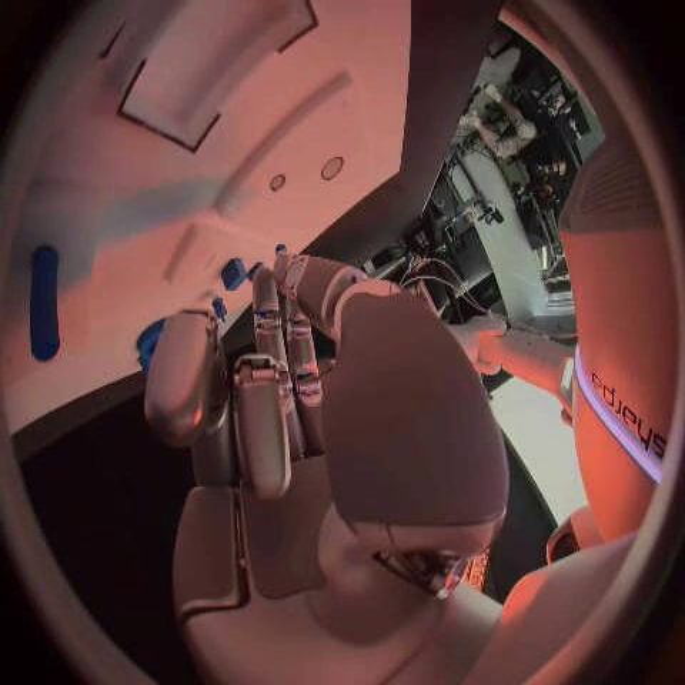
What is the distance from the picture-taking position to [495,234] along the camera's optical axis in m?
1.95

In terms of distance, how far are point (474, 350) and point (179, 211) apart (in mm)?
549

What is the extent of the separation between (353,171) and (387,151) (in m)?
0.04

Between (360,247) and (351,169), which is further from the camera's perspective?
(360,247)

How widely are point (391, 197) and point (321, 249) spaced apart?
0.14m

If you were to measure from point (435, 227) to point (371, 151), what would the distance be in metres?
0.44

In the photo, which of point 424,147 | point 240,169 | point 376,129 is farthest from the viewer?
point 424,147

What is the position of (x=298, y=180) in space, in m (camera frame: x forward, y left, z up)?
(0.129, 0.030, 0.102)

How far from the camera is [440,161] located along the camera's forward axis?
238 mm

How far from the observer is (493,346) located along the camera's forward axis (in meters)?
0.38

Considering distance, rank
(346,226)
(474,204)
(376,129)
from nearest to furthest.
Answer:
(376,129) → (346,226) → (474,204)

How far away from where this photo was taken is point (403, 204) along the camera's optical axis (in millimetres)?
337

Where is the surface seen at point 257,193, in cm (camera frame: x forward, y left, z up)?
(11.6, 5.7, 8.6)

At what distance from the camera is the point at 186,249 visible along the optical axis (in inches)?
4.35

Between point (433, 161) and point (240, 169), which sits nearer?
point (240, 169)

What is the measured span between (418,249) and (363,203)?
1.293ft

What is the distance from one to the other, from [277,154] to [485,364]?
535 mm

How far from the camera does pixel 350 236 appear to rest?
331 mm

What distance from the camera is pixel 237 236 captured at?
0.14 metres

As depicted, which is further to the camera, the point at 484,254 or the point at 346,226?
the point at 484,254

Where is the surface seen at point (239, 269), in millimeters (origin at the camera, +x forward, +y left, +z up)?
(158, 90, 54)

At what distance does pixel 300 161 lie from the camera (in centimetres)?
11.3

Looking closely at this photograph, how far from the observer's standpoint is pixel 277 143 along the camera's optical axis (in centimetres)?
9.0
